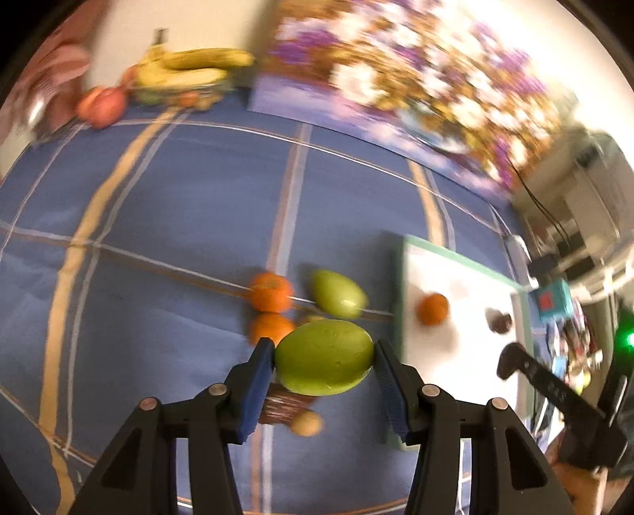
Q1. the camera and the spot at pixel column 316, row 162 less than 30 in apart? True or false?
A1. True

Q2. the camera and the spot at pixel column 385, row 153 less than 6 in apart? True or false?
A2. False

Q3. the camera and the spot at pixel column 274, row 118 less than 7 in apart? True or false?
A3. False

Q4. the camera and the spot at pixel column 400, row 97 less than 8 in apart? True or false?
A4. False

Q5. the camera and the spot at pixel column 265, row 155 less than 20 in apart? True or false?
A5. True

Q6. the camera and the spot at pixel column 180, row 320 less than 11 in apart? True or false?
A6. True

